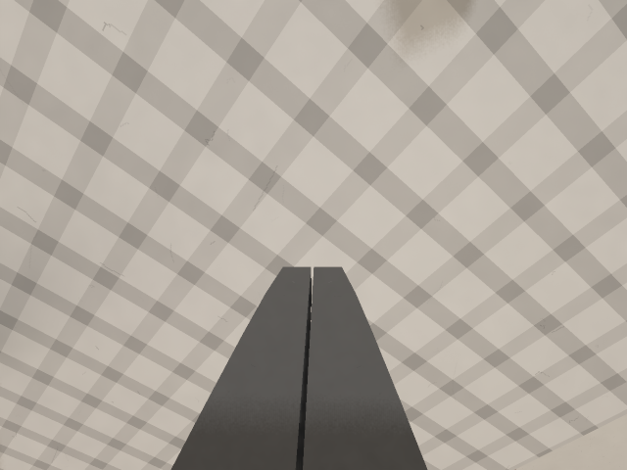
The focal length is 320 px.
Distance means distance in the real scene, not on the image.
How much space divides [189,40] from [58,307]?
20.5 centimetres

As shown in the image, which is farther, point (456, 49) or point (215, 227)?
point (215, 227)

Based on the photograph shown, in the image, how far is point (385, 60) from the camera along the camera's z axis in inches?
6.12

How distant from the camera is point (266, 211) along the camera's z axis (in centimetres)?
19.2

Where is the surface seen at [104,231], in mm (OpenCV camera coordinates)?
(-132, -2, 202)

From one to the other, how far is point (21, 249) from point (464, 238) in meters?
0.28

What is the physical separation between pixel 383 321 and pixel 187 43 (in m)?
0.20

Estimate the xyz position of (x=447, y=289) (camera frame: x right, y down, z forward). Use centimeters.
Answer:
(8.8, 3.6, 21.1)

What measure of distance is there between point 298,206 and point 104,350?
7.60 inches

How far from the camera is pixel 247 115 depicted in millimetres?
169

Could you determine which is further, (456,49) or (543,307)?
(543,307)

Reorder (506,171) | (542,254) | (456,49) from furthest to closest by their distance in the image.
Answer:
(542,254), (506,171), (456,49)

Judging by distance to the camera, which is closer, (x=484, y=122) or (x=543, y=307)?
(x=484, y=122)

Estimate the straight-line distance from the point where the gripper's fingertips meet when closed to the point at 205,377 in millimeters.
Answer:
213

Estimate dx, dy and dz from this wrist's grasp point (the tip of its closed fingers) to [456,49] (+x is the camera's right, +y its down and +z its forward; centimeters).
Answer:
(6.8, -10.1, 6.4)

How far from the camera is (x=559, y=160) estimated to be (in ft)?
0.57

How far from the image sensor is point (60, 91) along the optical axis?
0.547 ft

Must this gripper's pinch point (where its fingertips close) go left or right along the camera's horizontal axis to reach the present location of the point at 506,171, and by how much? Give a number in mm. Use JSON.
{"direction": "right", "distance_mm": 106}

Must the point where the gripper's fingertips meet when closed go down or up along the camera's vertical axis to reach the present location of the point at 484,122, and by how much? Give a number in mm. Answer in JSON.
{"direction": "up", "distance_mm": 71}

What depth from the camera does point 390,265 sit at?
0.20 meters

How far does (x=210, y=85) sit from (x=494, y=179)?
16.1cm

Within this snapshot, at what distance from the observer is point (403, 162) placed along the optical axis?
176 millimetres

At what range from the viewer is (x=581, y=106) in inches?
6.35

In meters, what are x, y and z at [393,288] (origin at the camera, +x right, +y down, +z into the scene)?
(0.053, 0.035, 0.212)

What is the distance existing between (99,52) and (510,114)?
0.685ft

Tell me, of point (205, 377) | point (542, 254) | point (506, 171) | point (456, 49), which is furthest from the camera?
point (205, 377)

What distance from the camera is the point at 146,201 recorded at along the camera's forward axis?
7.55 inches
